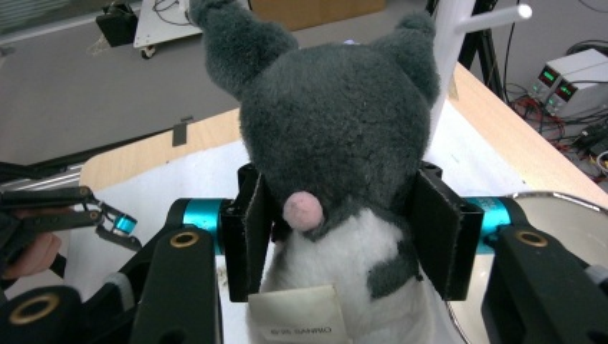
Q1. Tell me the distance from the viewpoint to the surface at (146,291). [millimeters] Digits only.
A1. 54

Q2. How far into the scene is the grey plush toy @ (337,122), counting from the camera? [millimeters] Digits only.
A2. 82

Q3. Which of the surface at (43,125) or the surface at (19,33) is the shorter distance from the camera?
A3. surface at (43,125)

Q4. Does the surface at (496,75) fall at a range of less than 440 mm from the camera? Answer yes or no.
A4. no

